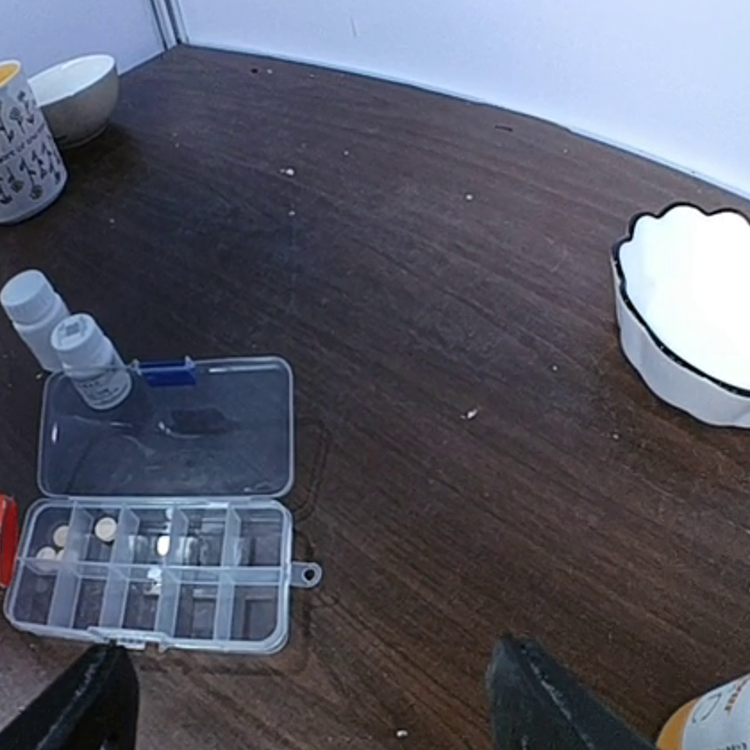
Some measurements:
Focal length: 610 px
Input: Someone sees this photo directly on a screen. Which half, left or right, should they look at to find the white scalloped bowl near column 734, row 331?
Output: Right
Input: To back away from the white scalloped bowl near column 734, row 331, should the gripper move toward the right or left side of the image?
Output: Left
